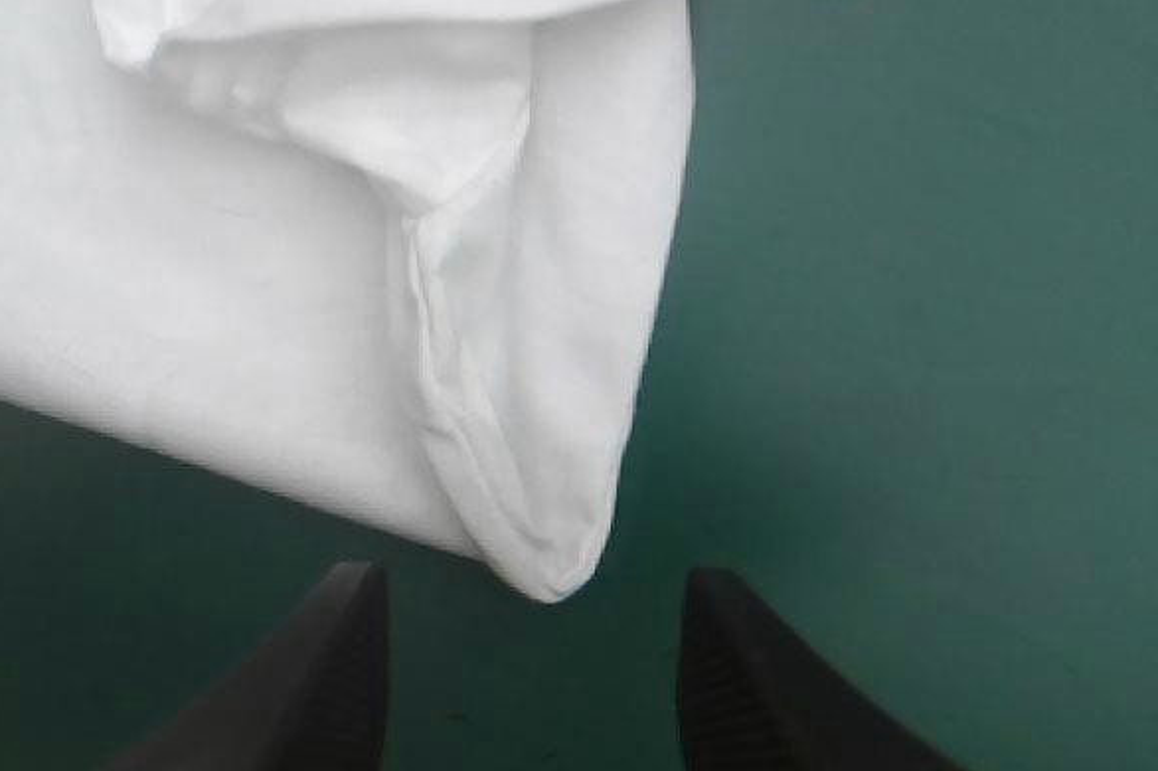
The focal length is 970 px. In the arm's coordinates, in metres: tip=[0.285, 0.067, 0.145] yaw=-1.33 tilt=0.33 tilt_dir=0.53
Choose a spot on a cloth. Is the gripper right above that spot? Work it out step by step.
Cloth: pixel (325, 248)
Spot straight below the gripper: (558, 545)
Gap right in the picture ~ -0.047 m
Gap up in the picture ~ 0.054 m
Picture right, in the arm's axes = (cos(yaw), sin(yaw)) = (cos(-1.33), sin(-1.33)) = (0.238, -0.971)
Picture up, in the arm's axes = (-sin(yaw), cos(yaw)) = (0.971, 0.238)
Move = gap right * picture right + gap up * picture up = -0.047 * (0.238, -0.971) + 0.054 * (0.971, 0.238) = (0.041, 0.058) m
Goal = tip + move = (0.285, 0.067) + (0.041, 0.058) = (0.326, 0.125) m
Distance to move = sqrt(0.041**2 + 0.058**2) = 0.071 m
Lined up (within 0.02 m)? 0.071 >= 0.02, so no
